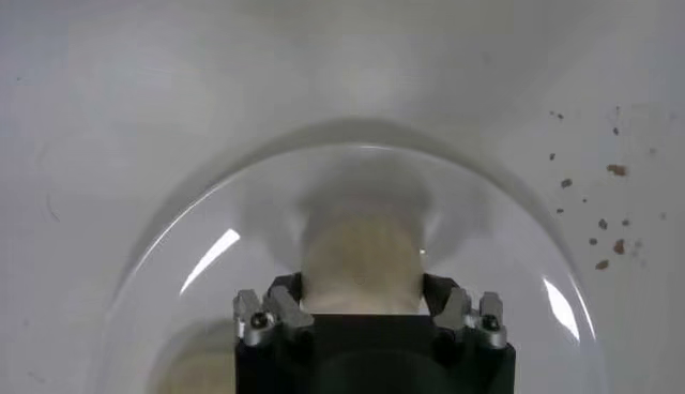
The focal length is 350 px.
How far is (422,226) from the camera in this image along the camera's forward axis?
235 mm

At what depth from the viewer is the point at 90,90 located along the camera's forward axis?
23.9cm

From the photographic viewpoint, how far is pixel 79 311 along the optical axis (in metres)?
0.232

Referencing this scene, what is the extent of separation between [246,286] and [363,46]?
18.5 cm

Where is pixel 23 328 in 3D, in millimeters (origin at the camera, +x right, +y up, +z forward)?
(-213, -85, 230)

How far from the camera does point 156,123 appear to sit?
0.240 m

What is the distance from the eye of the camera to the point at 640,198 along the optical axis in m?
0.257

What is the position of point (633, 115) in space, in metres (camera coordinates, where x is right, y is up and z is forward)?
(0.215, 0.062, 0.260)

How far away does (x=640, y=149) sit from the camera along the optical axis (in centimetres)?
25.9

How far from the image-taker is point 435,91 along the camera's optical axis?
253 mm

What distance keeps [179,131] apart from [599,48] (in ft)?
1.030

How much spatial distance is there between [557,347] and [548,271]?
5.8 centimetres

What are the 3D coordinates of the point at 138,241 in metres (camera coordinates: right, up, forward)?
(-0.141, -0.029, 0.236)

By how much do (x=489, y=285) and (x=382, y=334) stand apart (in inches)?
4.71

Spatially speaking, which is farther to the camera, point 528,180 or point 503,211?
point 528,180

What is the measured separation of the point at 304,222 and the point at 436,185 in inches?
3.49

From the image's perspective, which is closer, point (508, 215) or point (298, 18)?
point (508, 215)

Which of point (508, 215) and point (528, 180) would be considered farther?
point (528, 180)

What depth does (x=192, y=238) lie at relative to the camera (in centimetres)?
21.8

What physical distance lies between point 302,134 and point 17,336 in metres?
0.230

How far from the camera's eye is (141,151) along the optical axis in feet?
0.784
